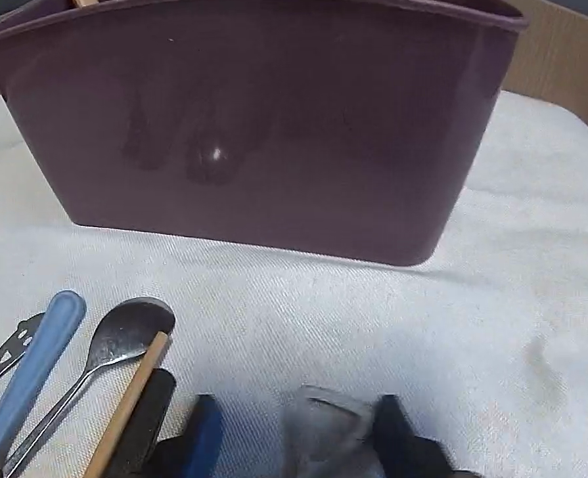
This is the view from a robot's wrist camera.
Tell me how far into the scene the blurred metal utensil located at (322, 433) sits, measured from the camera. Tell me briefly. That's 11.4 cm.
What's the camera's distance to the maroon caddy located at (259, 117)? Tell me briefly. The depth is 11.9 cm.
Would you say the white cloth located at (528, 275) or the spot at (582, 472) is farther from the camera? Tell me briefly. The white cloth located at (528, 275), by depth.
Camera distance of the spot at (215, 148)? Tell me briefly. It's 13.1 cm away.
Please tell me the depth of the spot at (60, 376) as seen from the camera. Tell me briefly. It's about 12.7 cm away.
